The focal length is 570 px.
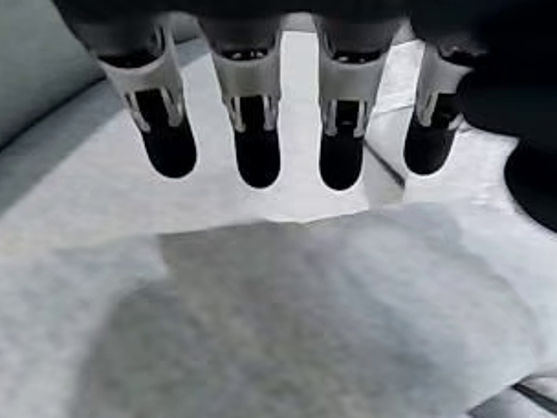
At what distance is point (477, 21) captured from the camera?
70 millimetres

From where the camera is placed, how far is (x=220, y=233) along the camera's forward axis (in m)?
0.184

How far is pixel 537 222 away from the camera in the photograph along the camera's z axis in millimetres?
75

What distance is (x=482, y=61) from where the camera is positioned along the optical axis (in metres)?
0.071

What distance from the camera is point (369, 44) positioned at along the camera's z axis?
14.0 cm

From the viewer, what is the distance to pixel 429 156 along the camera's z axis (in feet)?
0.555

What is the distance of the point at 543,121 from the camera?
2.67 inches
